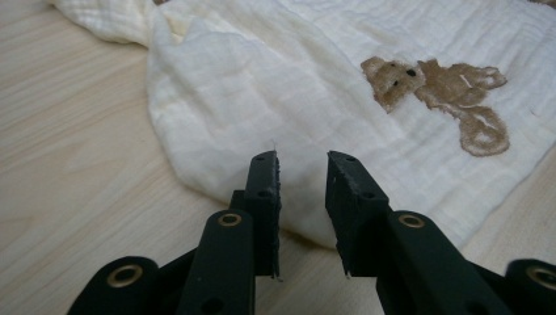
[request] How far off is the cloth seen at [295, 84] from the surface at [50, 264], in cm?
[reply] 13.4 centimeters
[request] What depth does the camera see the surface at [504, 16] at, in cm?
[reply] 18.4 centimeters
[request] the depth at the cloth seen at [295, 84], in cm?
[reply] 15.4 centimeters
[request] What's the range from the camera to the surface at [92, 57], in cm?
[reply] 16.2 centimeters
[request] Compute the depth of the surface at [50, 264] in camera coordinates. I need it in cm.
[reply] 10.8 centimeters
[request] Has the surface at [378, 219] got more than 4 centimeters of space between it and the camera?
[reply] Yes
